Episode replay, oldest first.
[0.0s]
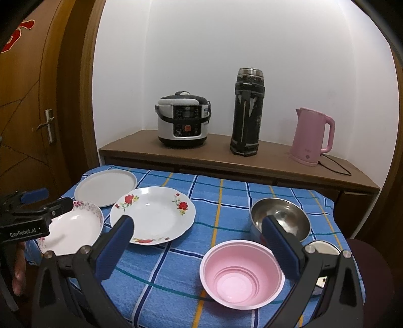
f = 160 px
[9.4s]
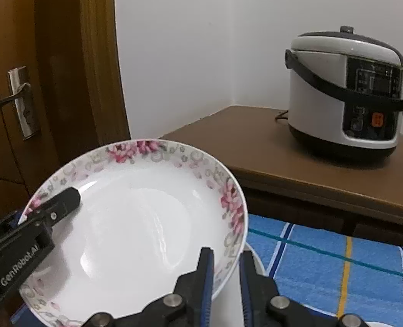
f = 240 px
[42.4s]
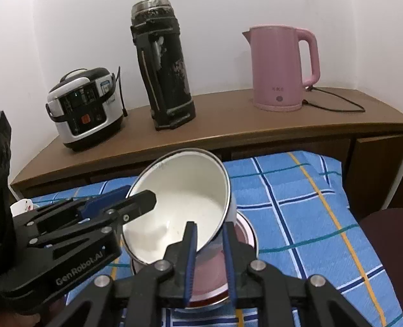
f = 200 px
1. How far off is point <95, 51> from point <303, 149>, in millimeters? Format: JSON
{"estimate_mm": 805}
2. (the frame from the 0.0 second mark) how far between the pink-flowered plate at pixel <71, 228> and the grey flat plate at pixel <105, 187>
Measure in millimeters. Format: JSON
{"estimate_mm": 180}
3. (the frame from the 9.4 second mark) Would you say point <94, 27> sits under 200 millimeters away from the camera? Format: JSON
{"estimate": false}
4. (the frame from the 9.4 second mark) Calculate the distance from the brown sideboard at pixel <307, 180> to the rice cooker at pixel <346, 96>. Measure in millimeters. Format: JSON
{"estimate_mm": 130}
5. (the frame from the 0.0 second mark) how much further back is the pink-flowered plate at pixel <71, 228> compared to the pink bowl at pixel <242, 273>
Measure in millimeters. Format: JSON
{"estimate_mm": 36}
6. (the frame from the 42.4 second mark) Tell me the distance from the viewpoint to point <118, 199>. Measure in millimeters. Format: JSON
{"estimate_mm": 175}
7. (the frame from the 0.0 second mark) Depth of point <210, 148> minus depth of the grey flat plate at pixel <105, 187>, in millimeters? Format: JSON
{"estimate_mm": 219}
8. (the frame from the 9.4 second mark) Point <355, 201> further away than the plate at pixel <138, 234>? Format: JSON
{"estimate": true}
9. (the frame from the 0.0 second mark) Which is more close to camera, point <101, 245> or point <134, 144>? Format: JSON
{"estimate": "point <101, 245>"}
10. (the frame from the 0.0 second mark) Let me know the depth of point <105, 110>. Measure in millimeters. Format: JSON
{"estimate_mm": 567}
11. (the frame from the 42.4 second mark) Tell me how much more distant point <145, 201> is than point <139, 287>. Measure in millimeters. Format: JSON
{"estimate_mm": 97}
